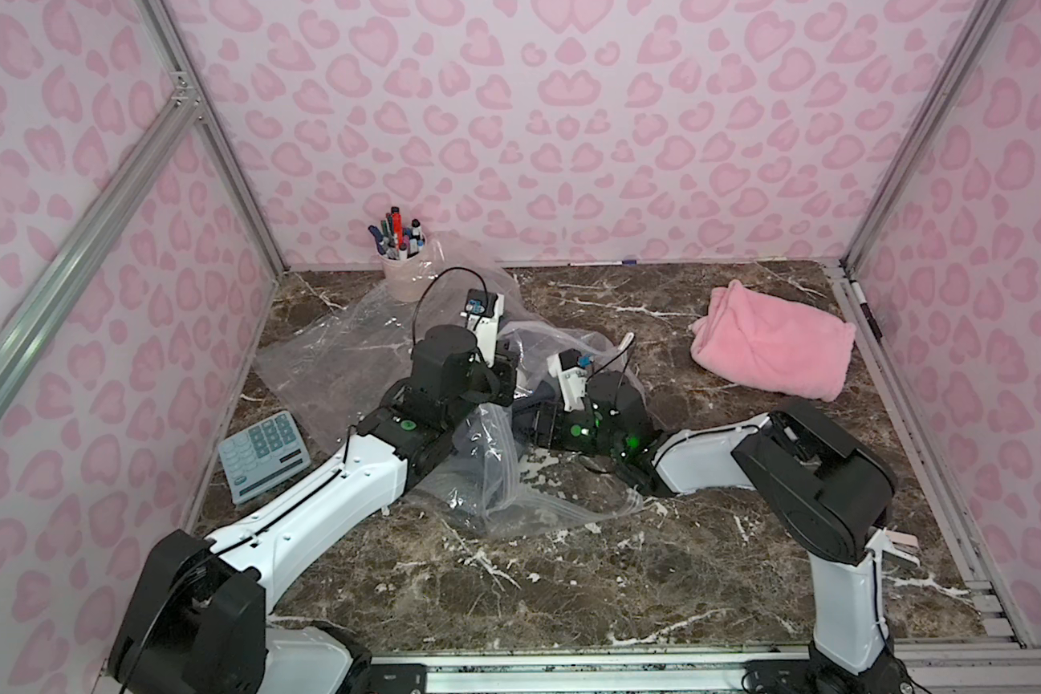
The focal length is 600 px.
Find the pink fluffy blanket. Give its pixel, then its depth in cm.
(758, 340), 106.2 cm
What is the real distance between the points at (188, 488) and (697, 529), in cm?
81.5
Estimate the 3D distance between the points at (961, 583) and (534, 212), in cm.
89.9
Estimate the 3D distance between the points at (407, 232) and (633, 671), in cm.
78.6
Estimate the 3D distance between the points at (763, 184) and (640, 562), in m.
0.714
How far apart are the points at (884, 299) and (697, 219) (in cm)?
40.0
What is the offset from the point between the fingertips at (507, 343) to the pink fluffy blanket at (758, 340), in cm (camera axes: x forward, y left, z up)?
22.2, -43.4, -0.5
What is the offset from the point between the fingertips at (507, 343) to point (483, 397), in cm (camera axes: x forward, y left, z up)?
-15.7, 2.0, -5.4
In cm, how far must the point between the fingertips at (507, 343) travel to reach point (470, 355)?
20.4
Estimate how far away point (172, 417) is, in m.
0.940
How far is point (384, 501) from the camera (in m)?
0.571
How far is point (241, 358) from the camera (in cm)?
115.1
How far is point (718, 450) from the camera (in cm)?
61.2
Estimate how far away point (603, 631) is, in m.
0.798
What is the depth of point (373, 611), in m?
0.819
